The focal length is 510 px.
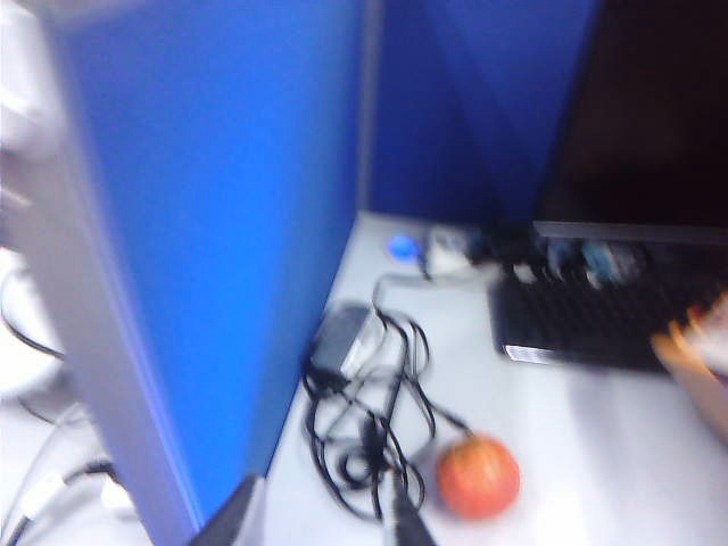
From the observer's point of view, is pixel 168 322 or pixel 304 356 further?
pixel 304 356

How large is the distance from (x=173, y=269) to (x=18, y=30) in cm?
12.7

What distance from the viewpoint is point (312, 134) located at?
19.28 inches

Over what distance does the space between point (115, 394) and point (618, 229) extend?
557 millimetres

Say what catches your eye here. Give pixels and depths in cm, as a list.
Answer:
- orange (479, 478): 43.9 cm
- counter (590, 433): 55.8 cm

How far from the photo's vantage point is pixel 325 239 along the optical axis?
0.629 metres

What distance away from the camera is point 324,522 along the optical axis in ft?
1.546

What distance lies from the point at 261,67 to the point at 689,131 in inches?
17.68

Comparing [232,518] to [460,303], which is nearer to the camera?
[232,518]

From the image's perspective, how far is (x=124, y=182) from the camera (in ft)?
0.671

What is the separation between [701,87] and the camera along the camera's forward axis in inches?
20.03

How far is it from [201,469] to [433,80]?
23.25 inches

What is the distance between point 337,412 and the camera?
1.849 feet

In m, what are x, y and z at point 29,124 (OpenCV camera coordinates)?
(-0.110, -0.048, 0.165)

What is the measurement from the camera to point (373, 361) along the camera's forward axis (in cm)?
62.4

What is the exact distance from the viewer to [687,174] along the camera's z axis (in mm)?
567

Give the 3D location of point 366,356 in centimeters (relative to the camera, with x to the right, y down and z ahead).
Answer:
(-0.8, 9.9, 61.6)

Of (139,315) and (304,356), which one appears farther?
(304,356)
